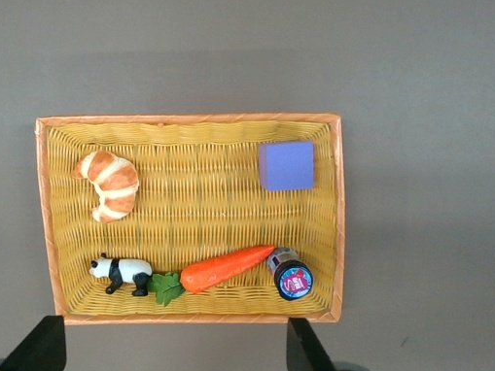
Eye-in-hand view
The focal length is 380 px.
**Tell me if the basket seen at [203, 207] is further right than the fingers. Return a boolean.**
True

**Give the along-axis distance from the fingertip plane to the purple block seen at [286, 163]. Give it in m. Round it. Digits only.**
0.33

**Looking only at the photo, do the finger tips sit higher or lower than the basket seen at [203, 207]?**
Lower

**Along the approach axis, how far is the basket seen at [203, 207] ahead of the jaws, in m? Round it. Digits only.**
0.39

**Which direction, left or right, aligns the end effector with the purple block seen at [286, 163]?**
right

